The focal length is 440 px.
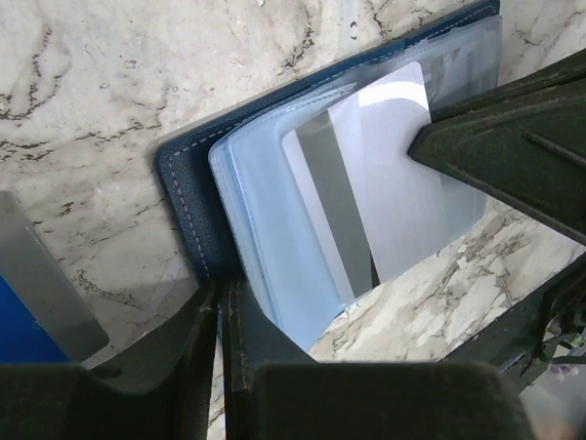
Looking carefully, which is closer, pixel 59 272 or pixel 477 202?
pixel 59 272

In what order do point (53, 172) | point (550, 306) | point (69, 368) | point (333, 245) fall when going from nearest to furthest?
1. point (69, 368)
2. point (53, 172)
3. point (333, 245)
4. point (550, 306)

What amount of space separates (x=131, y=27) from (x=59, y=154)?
1.42 inches

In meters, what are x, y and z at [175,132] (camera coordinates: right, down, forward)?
(-0.033, -0.025, 0.124)

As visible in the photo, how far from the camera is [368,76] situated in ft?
0.522

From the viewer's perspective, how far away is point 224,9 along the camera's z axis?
4.80 inches

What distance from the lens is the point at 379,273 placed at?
0.192 meters

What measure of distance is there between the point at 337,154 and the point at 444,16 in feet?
0.247

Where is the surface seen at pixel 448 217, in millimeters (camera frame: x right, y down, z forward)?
(69, -1, 208)

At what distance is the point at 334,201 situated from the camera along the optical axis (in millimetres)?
162

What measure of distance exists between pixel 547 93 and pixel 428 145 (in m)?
0.039

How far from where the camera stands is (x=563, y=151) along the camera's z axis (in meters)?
0.160

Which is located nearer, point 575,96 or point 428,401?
point 428,401

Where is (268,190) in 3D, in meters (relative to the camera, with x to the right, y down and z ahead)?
(-0.008, -0.009, 0.142)

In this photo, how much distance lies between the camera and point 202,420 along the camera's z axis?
3.89 inches

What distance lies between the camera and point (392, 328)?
0.245m

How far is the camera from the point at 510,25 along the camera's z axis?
21.5cm

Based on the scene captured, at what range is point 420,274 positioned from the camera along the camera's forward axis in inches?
9.58

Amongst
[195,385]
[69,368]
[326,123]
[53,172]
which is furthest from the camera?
[326,123]

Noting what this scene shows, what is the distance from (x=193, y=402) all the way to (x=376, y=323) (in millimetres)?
165

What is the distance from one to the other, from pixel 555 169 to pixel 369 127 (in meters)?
0.067

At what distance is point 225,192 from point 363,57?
7.1cm

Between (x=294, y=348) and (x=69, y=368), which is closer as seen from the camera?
(x=69, y=368)
